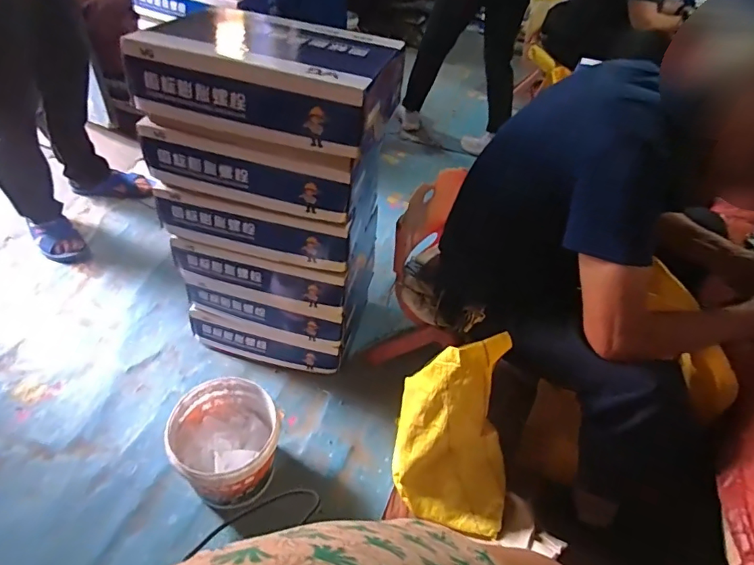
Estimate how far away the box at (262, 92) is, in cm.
84.0
